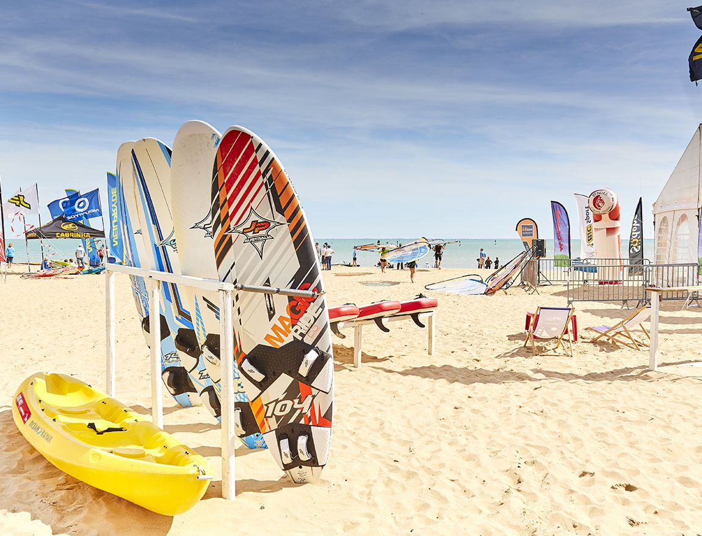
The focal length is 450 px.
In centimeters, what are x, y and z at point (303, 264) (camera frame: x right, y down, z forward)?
(-37, -3, 352)

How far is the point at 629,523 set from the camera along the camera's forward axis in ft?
10.3

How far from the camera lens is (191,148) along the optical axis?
4.18 metres

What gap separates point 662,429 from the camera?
4.60 metres

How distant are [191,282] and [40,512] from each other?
1.88 meters

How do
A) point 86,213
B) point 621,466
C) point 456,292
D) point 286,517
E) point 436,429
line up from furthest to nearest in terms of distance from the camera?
1. point 86,213
2. point 456,292
3. point 436,429
4. point 621,466
5. point 286,517

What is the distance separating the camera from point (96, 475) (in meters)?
3.03

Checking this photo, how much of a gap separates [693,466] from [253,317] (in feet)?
13.2

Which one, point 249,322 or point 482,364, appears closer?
point 249,322

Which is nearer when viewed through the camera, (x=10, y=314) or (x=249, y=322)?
(x=249, y=322)

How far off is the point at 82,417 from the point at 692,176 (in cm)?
1658

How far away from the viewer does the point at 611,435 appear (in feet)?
14.8

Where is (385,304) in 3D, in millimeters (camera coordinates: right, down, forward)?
(552, 591, 7168)

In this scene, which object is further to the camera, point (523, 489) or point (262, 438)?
point (262, 438)

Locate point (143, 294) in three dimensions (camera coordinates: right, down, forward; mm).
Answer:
(-2583, 331, 5586)

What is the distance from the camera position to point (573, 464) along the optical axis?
3.95 m

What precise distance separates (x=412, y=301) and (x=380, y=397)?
2.19 meters

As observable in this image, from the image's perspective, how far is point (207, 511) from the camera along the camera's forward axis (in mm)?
3199

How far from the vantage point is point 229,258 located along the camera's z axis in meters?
3.76

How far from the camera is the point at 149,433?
351cm

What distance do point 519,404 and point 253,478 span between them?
10.9 ft

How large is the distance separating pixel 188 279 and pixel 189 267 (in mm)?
713

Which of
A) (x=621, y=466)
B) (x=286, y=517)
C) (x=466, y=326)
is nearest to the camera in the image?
(x=286, y=517)
